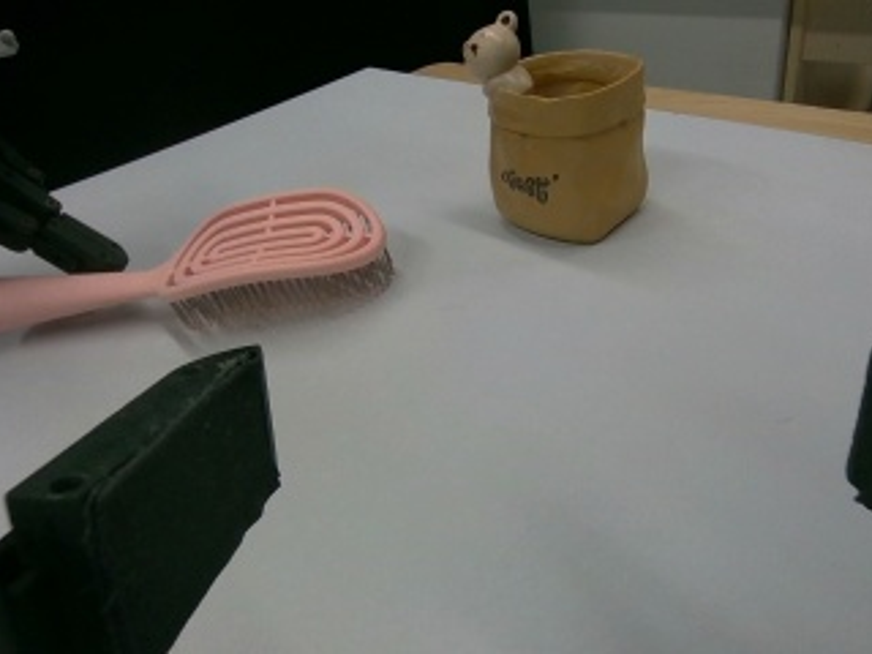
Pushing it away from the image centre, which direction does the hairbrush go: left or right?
left
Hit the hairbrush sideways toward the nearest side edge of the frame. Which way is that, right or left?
left
